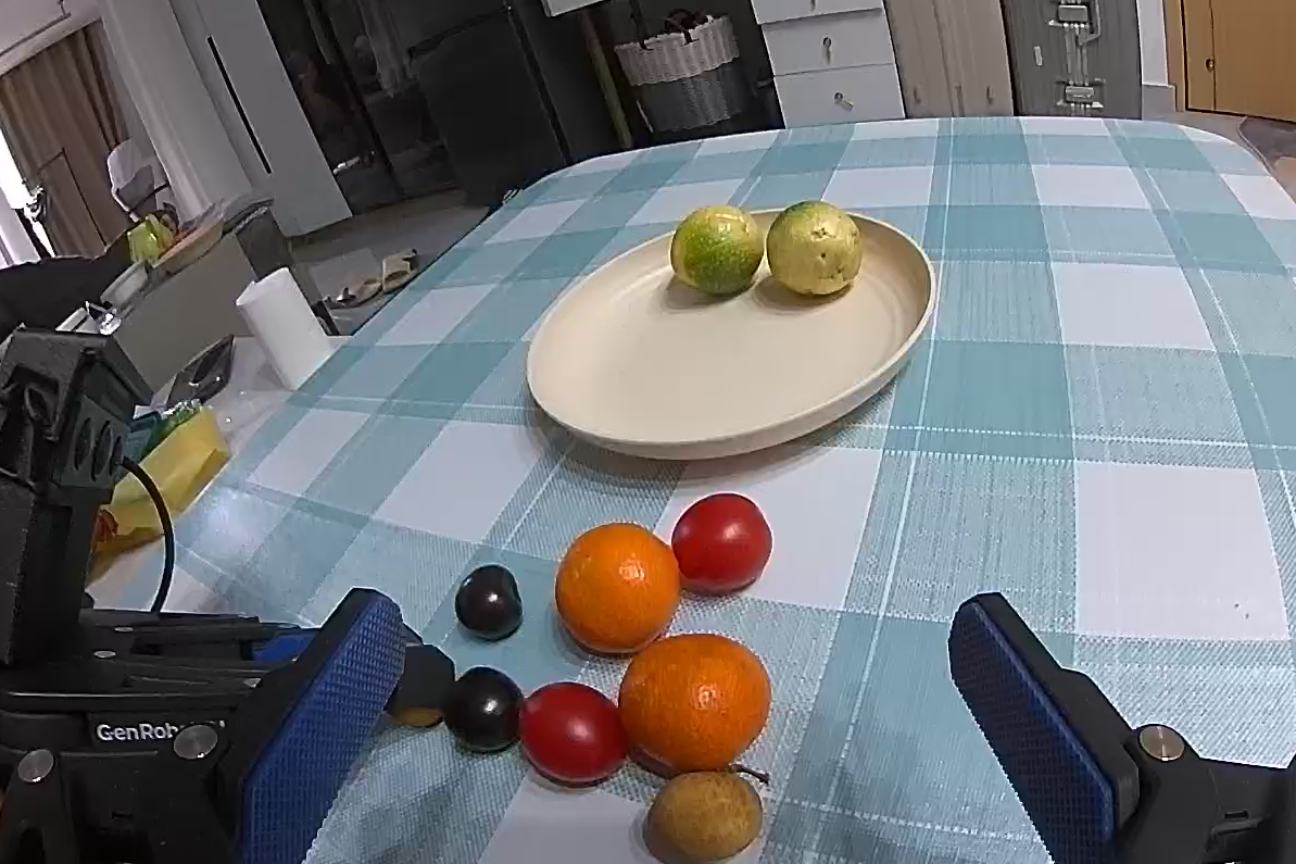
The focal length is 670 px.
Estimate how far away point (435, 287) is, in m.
0.519
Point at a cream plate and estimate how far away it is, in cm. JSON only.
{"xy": [654, 367], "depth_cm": 32.6}
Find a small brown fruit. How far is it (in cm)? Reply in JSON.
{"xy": [702, 819], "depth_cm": 13.8}
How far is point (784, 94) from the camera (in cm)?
164.8
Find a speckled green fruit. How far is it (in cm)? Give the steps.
Position in the image: (714, 250)
Edges: (698, 290), (735, 207)
Span in pixels = sqrt((735 - 698)**2 + (290 - 207)**2) = 91 px
Real span ~ 4.8 cm
Depth = focal length * real span / span in pixels = 670 * 4.8 / 91 = 35.3 cm
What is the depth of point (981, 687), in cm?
9.5
